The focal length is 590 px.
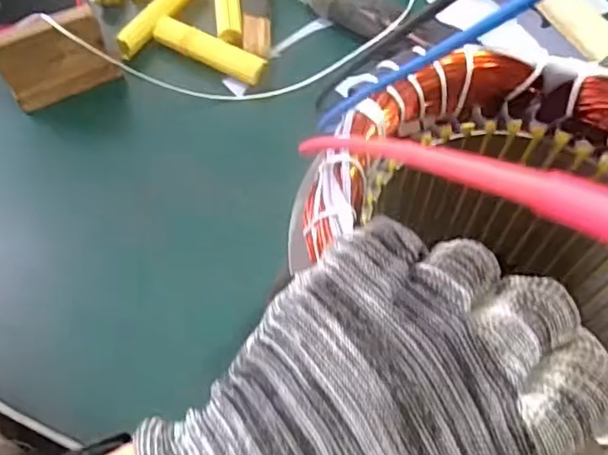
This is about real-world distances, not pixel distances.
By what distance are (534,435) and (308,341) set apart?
0.06m

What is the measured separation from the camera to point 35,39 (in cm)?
40.0

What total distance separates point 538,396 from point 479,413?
0.048ft

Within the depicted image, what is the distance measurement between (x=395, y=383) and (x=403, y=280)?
27 mm

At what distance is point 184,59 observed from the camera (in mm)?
467

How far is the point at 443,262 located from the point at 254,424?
0.07 meters

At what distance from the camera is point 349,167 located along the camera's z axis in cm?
20.7

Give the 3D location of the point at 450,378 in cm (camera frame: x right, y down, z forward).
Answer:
(3.6, 3.8, 15.4)

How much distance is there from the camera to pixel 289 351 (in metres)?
0.17

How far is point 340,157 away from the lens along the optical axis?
0.21 m

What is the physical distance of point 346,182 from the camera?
8.08 inches

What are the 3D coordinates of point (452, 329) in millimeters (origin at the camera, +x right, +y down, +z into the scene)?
(37, 26, 158)

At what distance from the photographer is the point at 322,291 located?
173mm

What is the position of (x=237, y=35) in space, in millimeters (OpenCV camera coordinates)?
(-54, -150, 463)

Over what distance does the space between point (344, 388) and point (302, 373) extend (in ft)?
0.04

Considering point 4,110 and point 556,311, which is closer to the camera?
point 556,311

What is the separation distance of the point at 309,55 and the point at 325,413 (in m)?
0.36

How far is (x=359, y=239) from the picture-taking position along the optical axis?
174 millimetres

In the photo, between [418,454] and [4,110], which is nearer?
[418,454]

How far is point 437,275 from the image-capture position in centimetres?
16.6
